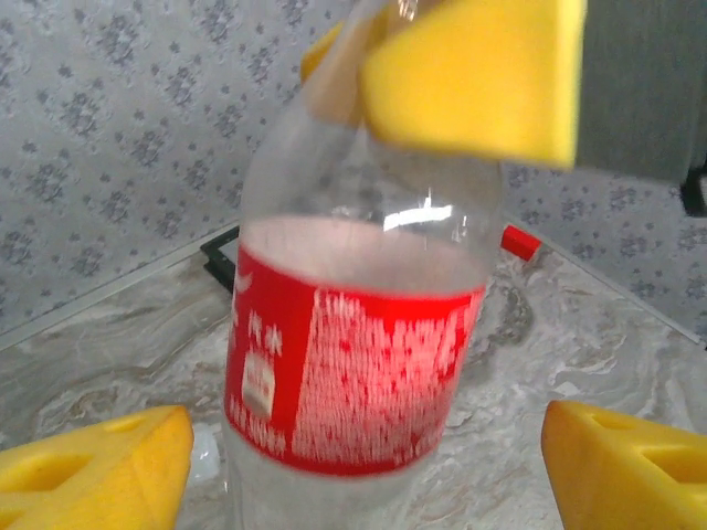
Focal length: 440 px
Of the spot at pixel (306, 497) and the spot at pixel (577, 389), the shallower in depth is the spot at pixel (306, 497).
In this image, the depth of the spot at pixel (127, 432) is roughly 8cm.
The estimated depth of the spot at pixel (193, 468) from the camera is 44cm.
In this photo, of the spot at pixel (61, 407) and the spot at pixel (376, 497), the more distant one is the spot at pixel (61, 407).
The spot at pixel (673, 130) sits 8cm from the camera.
